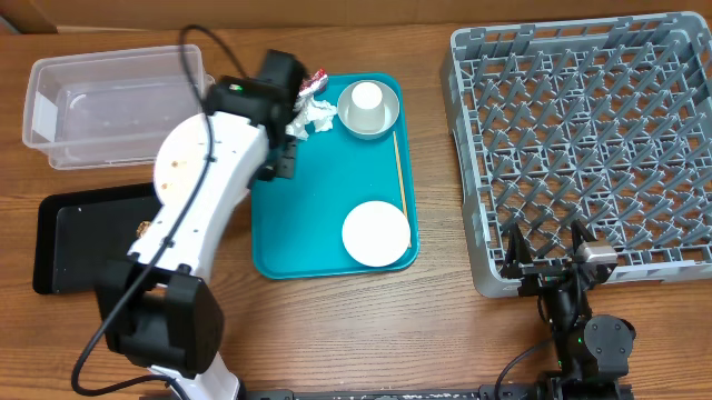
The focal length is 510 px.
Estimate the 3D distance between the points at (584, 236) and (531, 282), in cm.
11.7
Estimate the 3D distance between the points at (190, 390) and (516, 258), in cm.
44.6
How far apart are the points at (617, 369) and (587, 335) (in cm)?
4.7
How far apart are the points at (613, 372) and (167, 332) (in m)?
0.484
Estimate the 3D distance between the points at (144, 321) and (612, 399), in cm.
55.4
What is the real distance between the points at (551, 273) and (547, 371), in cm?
14.5
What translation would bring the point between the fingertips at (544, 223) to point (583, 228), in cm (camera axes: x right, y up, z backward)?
5.2, -0.6, 1.4
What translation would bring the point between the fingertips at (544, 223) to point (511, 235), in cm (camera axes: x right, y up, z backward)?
-5.1, -1.6, 0.7
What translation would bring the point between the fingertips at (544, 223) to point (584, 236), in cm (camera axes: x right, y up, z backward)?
5.1, -1.7, 1.8
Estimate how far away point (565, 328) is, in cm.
66.8
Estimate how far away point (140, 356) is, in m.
0.473
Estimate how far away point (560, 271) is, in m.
0.686
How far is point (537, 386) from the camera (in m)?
0.705
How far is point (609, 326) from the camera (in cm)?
59.4
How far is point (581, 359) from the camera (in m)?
0.624
